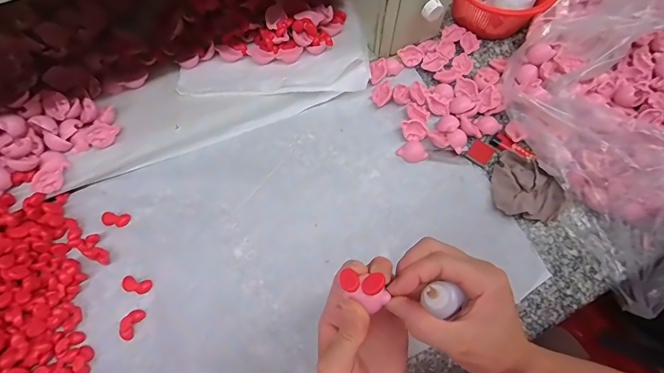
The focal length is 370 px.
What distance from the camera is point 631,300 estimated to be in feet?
1.377

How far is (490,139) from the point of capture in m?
0.490

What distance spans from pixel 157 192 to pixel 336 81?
0.265m

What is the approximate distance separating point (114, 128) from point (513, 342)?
1.542 ft

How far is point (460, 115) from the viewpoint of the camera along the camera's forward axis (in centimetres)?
48.8

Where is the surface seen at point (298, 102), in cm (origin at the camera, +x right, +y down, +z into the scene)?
(-4.4, -11.1, 48.9)

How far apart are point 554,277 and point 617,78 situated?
1.003ft

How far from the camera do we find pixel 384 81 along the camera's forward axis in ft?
1.720

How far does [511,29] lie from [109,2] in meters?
0.558

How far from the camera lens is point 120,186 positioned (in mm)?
455

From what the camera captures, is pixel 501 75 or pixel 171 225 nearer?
pixel 171 225

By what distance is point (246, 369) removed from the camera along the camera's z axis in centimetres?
37.6

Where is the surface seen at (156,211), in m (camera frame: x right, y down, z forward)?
(-0.213, 0.031, 0.449)

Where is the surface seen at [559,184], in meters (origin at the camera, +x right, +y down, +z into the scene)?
(0.276, -0.003, 0.448)

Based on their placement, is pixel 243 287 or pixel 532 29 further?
pixel 532 29

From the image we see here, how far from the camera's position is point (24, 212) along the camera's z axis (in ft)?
1.375

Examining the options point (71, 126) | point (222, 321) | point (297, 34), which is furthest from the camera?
point (297, 34)

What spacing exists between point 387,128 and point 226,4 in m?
0.275

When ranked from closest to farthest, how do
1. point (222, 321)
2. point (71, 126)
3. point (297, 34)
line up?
point (222, 321) < point (71, 126) < point (297, 34)

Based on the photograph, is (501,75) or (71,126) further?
(501,75)

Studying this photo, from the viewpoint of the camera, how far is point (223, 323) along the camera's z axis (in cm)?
39.5

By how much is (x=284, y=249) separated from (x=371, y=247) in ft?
0.332

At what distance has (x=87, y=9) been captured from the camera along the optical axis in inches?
19.18
